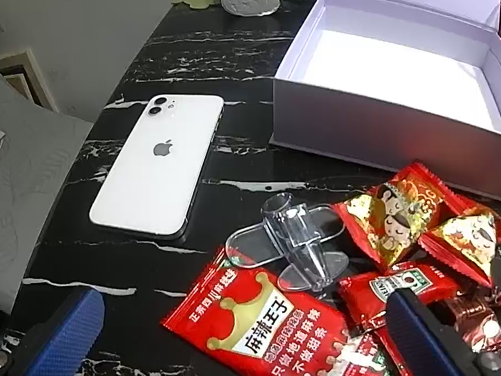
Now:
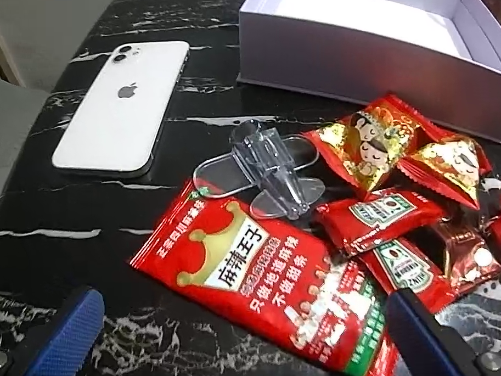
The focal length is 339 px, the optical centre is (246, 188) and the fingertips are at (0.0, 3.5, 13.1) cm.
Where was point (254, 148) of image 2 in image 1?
[284, 224]
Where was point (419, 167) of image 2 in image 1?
[439, 243]
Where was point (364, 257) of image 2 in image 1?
[379, 332]
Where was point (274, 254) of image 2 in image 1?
[297, 325]
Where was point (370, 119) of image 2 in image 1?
[396, 193]
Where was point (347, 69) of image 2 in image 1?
[377, 138]
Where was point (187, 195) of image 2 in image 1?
[220, 263]
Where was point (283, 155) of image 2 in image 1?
[312, 231]
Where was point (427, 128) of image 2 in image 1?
[450, 202]
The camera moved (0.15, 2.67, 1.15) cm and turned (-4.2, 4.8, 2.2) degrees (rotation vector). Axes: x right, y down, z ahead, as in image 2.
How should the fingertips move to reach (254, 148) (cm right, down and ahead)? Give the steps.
Match in image 1: (284, 224)
Lens distortion: small
Without the rotation = (284, 224) rotated by (4.2, -4.8, -2.2) degrees = (256, 198)
Parallax in y = 198 - 148 = 50 px
Pixels from centre = 198 - 188 = 10 px
Depth = (focal length * move down - pixels from centre * move ahead) / parallax = (339 * 2.67 - 10 * 1.15) / 50 = (905.13 - 11.5) / 50 = 893.63 / 50 = 17.9 cm
Right of the camera = (x - centre x) * depth / focal length = (254 - 246) * 17.9 / 339 = 0.4 cm
Down from the camera = (y - centre y) * depth / focal length = (148 - 188) * 17.9 / 339 = -2.1 cm
Offset = (right, down, depth) - fingertips = (0.4, -2.1, 17.9) - (0.0, 3.5, 13.1) = (0.4, -5.6, 4.8) cm
Between the fingers? no
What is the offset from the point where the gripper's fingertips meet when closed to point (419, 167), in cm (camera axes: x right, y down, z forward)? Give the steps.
Match in image 1: (439, 243)
Lens distortion: too large to triangulate
Depth: about 17.1 cm
Right of the camera: about 9.7 cm
Down from the camera: about -1.2 cm
Offset = (right, down, depth) - fingertips = (9.7, -1.2, 17.1) - (0.0, 3.5, 13.1) = (9.7, -4.7, 4.0) cm
Between the fingers? no
